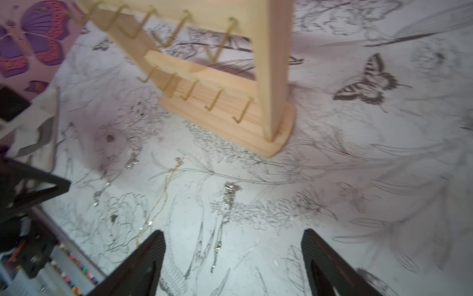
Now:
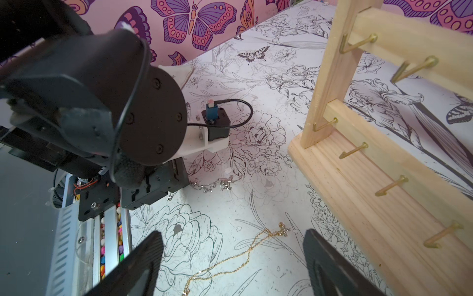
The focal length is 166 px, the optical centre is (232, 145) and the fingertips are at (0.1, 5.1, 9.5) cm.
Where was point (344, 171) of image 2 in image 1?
[198, 95]
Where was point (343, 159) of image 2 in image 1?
[194, 87]
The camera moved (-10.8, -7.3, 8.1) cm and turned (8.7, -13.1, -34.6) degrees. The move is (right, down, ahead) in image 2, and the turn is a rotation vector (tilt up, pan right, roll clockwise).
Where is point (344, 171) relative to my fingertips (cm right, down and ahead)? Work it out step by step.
Same point in image 1: (198, 95)
Lens distortion: small
With the camera's turn undone = (198, 95) rotated by (-8.7, 13.1, 34.6) degrees = (260, 121)
Parallax in x = 260 − 344 = -84 px
Pixels from centre = 260 − 232 = 28 px
Depth = (focal length × move right − pixels from centre × move ahead) ÷ parallax = (166 × (-10.8) − 28 × 8.1) ÷ (-84) = (-1792.8 − 226.8) ÷ (-84) = -2019.6 ÷ (-84) = 24.0 cm
Right of the camera ≈ 16.2 cm
Down from the camera ≈ 3.5 cm
Offset = (right, down, depth) − fingertips = (16.2, 3.5, 24.0) − (0.1, 5.1, 9.5) = (16.1, -1.6, 14.5) cm
Between the fingers? no
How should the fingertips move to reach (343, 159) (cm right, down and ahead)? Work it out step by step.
Same point in image 1: (194, 87)
Lens distortion: small
With the camera's turn undone = (194, 87) rotated by (-8.7, 13.1, 34.6) degrees = (262, 113)
Parallax in x = 262 − 343 = -81 px
Pixels from centre = 262 − 232 = 30 px
Depth = (focal length × move right − pixels from centre × move ahead) ÷ parallax = (166 × (-10.8) − 30 × 8.1) ÷ (-81) = (-1792.8 − 243) ÷ (-81) = -2035.8 ÷ (-81) = 25.1 cm
Right of the camera = (x − centre x) × depth ÷ focal length = (343 − 232) × 25.1 ÷ 166 = 16.8 cm
Down from the camera = (y − centre y) × depth ÷ focal length = (159 − 145) × 25.1 ÷ 166 = 2.1 cm
Offset = (right, down, depth) − fingertips = (16.8, 2.1, 25.1) − (0.1, 5.1, 9.5) = (16.7, -3.0, 15.6) cm
Between the fingers? no
